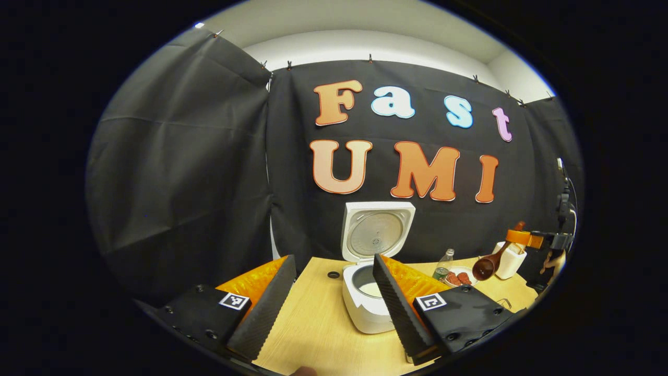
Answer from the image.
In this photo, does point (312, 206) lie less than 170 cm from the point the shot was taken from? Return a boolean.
True
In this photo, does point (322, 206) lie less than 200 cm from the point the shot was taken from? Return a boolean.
True
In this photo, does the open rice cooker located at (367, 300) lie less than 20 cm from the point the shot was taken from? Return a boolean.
False
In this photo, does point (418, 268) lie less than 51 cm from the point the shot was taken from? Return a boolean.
False
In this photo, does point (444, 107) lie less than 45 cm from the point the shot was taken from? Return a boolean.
False
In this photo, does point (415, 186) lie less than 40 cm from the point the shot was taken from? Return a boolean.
False
